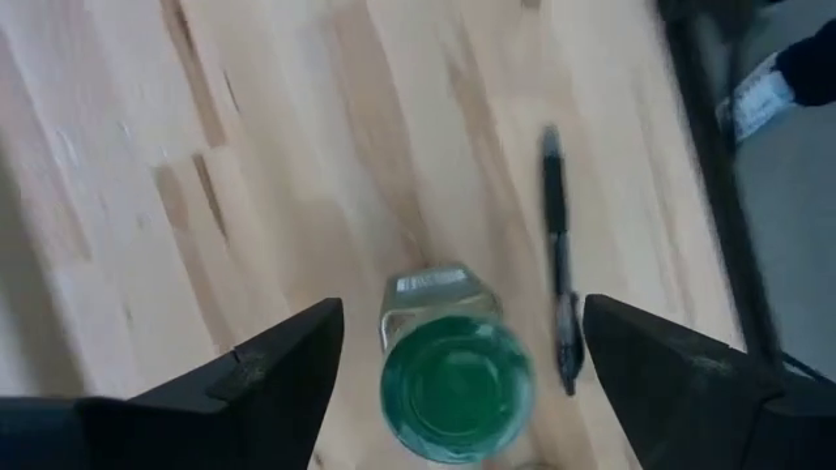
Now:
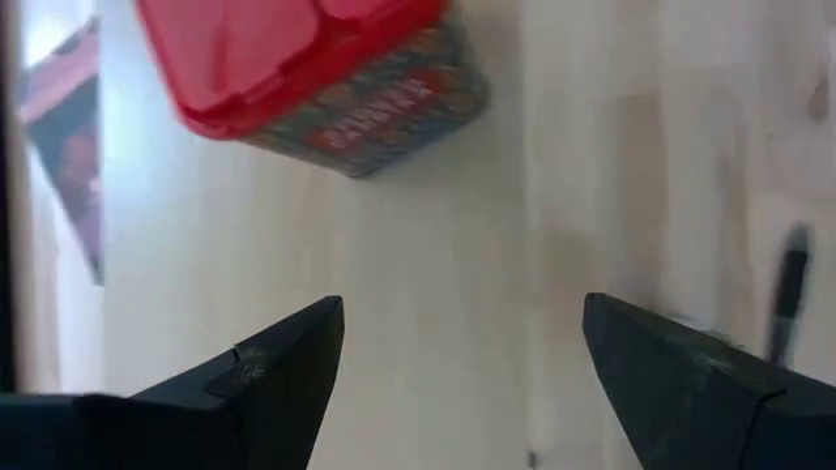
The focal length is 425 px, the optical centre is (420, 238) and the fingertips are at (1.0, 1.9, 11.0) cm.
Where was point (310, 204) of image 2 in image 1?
out of view
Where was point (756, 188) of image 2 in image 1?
[495, 94]
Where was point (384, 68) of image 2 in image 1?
out of view
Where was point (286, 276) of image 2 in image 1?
out of view
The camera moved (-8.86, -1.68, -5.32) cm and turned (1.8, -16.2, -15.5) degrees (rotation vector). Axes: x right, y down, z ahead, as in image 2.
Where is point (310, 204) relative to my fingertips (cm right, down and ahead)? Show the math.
In image 1: out of view, so can't triangulate
Estimated depth ≈ 17.1 cm
Right of the camera = (x - centre x) × depth / focal length = (310 - 420) × 17.1 / 425 = -4.4 cm
Down from the camera = (y - centre y) × depth / focal length = (204 - 238) × 17.1 / 425 = -1.4 cm
Offset = (right, down, depth) - fingertips = (-4.4, -1.4, 17.1) - (1.0, 1.9, 11.0) = (-5.4, -3.3, 6.1) cm
Between the fingers? no
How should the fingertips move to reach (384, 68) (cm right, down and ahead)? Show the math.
In image 1: out of view, so can't triangulate
Estimated depth ≈ 10.3 cm
Right of the camera = (x - centre x) × depth / focal length = (384 - 420) × 10.3 / 425 = -0.9 cm
Down from the camera = (y - centre y) × depth / focal length = (68 - 238) × 10.3 / 425 = -4.1 cm
Offset = (right, down, depth) - fingertips = (-0.9, -4.1, 10.3) - (1.0, 1.9, 11.0) = (-1.9, -6.0, -0.7) cm
Between the fingers? no
